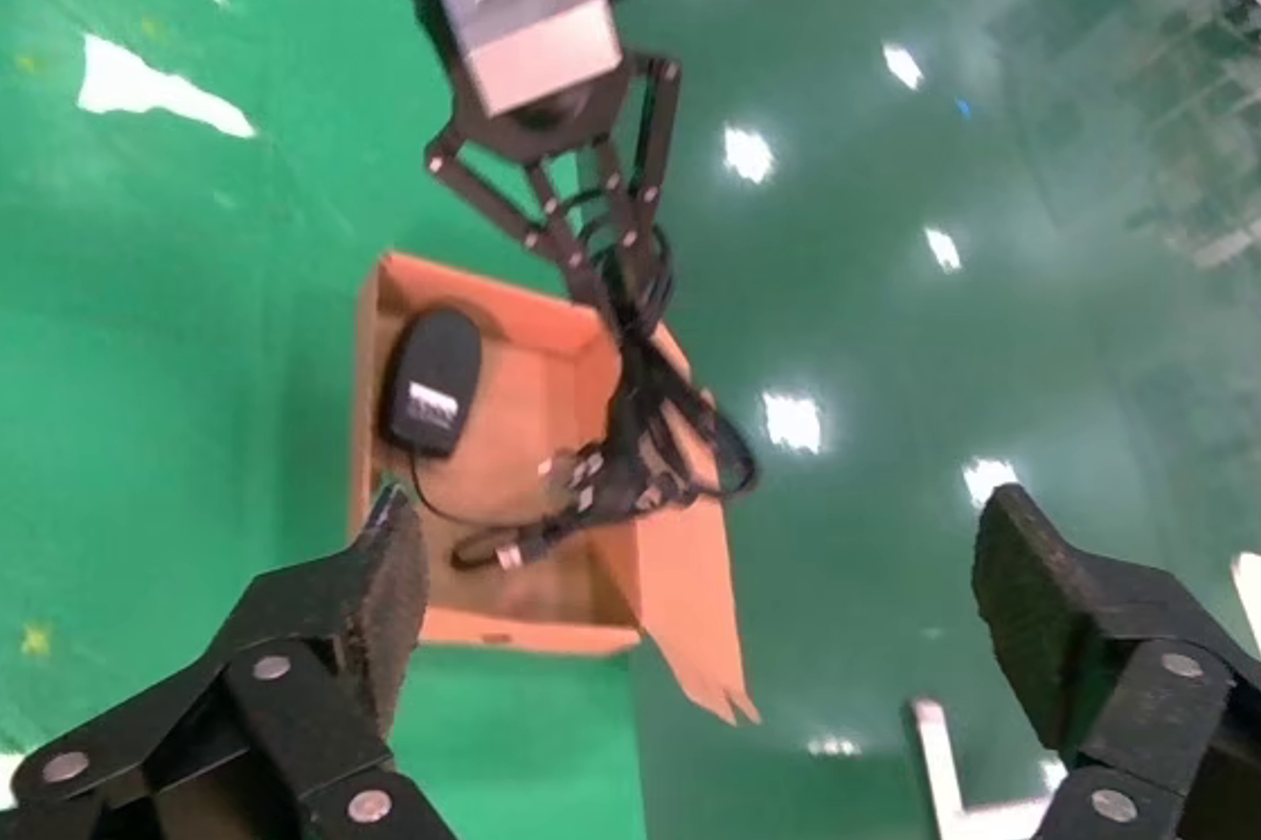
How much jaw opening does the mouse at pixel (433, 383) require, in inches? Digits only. 2.4
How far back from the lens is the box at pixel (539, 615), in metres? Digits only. 0.669
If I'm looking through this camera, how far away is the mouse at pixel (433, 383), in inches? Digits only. 25.5
